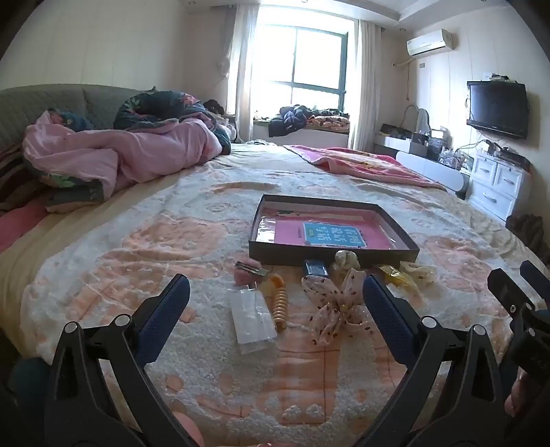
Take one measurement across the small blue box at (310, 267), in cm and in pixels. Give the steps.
Actual span ≈ 3.4 cm
Opposite edges: (302, 267), (326, 269)
Span in the image = √((326 - 302)² + (269 - 267)²) = 24 px
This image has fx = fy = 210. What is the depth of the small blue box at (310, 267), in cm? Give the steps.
Depth = focal length · actual span / span in the image = 210 · 3.4 / 24 = 29.8 cm
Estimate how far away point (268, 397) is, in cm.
14.0
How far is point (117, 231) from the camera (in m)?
0.366
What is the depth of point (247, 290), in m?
0.244
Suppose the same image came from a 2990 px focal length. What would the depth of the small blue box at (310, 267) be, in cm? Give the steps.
Depth = focal length · actual span / span in the image = 2990 · 3.4 / 24 = 423.6 cm
